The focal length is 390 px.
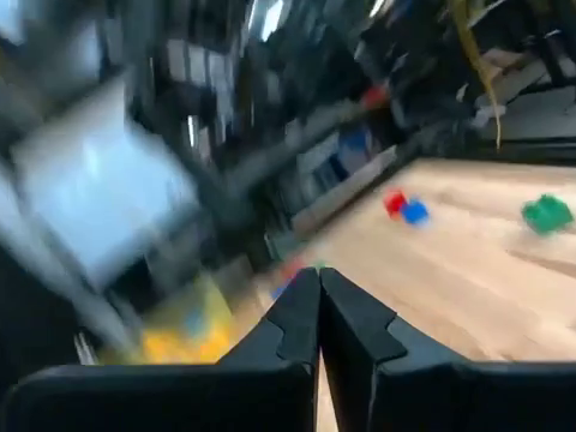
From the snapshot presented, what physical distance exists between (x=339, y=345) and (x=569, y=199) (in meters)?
0.423

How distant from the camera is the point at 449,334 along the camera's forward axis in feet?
1.121

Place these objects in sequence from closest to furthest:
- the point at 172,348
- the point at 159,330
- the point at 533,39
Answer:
the point at 172,348 < the point at 159,330 < the point at 533,39

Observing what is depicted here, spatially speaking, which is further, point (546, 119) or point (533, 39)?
point (533, 39)

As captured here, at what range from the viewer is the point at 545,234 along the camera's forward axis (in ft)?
1.230

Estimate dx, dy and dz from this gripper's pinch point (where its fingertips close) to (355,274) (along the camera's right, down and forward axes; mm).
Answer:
(84, 61, 429)

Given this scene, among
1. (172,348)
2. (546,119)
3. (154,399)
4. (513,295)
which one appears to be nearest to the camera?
(154,399)

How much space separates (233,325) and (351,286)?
1.941ft

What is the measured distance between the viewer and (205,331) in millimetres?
573

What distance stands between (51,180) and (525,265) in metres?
2.334

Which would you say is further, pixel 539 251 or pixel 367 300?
pixel 539 251

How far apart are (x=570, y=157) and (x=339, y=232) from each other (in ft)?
1.217

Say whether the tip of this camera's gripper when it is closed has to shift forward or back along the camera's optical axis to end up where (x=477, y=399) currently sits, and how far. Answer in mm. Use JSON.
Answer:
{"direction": "back", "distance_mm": 74}

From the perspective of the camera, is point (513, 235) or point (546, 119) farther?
point (546, 119)

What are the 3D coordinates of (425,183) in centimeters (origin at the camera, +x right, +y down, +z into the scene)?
(23.5, -5.6, 66.8)

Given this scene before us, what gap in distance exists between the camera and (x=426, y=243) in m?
0.497

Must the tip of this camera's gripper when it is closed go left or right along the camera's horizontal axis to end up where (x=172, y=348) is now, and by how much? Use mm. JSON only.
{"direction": "left", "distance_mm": 178}

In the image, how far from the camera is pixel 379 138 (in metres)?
3.054

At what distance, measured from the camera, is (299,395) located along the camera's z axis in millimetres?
35

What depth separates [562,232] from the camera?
1.192 ft

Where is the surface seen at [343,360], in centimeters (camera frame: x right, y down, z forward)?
(1.1, 2.9, 7.7)

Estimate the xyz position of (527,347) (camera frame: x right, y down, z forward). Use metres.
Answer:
(0.175, 0.096, 0.284)

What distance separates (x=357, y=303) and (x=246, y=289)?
0.695 meters

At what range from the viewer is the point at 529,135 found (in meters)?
2.732

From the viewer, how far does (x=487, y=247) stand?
41.2cm

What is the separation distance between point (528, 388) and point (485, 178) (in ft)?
1.885

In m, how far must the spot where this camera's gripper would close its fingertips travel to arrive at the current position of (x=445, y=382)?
0.070
